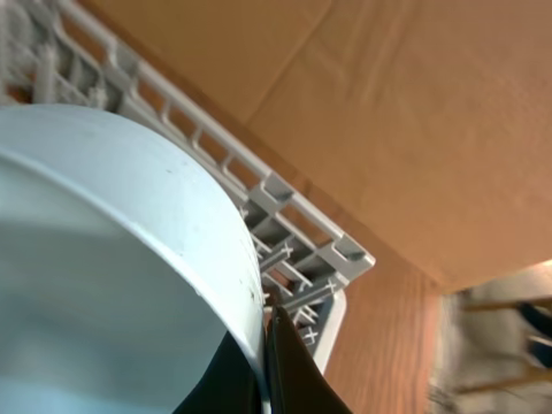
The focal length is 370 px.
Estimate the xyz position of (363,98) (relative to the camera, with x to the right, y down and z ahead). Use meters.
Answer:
(0.099, -0.123, 0.429)

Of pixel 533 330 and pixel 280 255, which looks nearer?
pixel 280 255

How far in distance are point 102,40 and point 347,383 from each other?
43.1cm

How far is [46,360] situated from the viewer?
0.133 m

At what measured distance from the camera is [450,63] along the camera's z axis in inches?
14.68

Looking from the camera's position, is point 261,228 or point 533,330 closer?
point 261,228

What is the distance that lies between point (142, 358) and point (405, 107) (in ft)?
1.242

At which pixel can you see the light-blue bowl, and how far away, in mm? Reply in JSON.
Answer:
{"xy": [63, 253], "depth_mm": 134}

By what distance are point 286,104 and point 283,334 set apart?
42.7cm

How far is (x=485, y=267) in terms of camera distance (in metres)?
0.529

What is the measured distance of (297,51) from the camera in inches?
16.69

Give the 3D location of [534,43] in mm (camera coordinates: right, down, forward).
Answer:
(226, -144, 337)

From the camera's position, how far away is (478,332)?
6.313ft

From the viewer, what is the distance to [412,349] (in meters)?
0.498

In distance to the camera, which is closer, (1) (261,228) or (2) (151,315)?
(2) (151,315)

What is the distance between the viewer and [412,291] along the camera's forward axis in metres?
0.552

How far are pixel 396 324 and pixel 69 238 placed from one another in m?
0.460

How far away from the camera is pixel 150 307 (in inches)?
5.45
